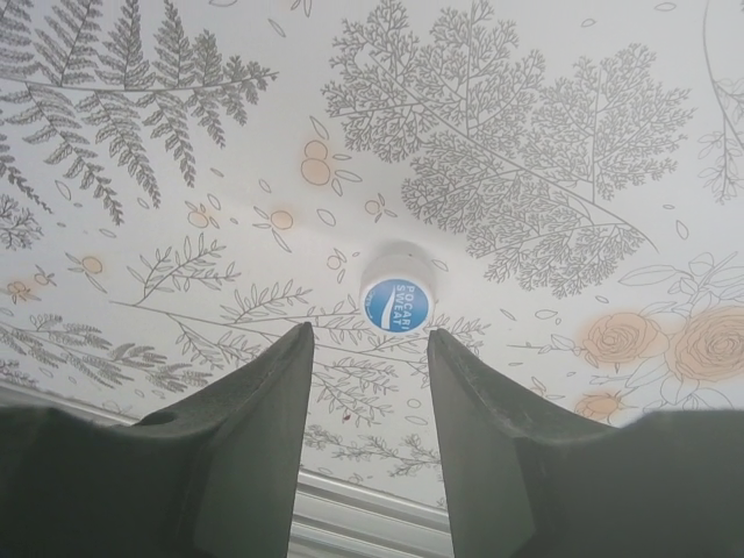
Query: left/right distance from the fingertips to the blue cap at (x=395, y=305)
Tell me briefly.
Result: It comes to 10 millimetres to the right.
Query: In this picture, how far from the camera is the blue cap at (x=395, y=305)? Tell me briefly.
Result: The blue cap at (x=395, y=305) sits about 174 millimetres away.
